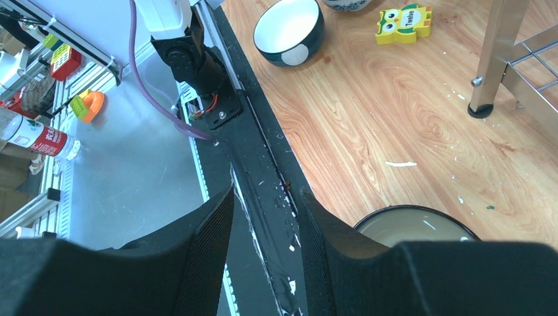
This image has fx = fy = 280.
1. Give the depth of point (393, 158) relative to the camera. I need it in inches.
The depth is 13.4 inches.
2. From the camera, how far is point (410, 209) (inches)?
Maybe 9.8 inches.
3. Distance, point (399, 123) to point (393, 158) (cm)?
They're about 4.7 centimetres apart.
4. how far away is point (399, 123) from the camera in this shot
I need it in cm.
That's 35.3 centimetres.
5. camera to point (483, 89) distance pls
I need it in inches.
10.9 inches.
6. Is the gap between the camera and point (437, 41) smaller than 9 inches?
Nope.
